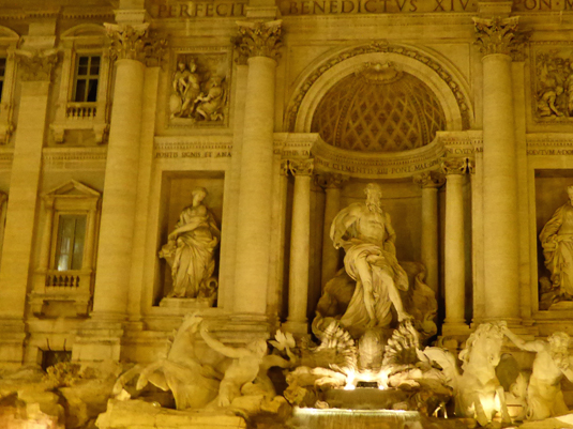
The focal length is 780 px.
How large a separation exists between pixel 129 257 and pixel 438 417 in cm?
891

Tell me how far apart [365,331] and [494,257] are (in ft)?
11.3

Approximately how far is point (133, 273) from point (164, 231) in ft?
4.34

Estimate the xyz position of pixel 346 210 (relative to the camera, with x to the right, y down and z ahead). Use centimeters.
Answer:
(148, -10, 1899)

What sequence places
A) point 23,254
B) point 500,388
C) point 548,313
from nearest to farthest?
point 500,388
point 548,313
point 23,254

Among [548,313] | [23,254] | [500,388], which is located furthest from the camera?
[23,254]

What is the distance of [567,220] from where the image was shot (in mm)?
18076

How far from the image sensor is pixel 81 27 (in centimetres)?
2224

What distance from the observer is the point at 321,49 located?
20148mm

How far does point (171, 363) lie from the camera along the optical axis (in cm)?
1538

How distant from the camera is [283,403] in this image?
14731 millimetres

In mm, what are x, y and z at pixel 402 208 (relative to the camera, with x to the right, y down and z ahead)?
(3184, -175, 21111)

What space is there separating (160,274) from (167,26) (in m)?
6.62

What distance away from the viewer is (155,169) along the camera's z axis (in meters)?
20.4

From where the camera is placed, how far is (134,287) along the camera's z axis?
19.7 meters

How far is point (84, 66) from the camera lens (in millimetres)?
22319

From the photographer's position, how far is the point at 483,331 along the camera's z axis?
1449 centimetres

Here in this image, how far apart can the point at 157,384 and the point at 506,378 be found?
7.15 metres

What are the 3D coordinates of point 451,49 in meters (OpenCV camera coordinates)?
(4.22, -4.22, 19.57)

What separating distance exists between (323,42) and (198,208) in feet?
17.6

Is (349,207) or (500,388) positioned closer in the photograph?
(500,388)

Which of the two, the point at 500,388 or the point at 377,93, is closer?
the point at 500,388

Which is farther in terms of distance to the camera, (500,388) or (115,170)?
(115,170)
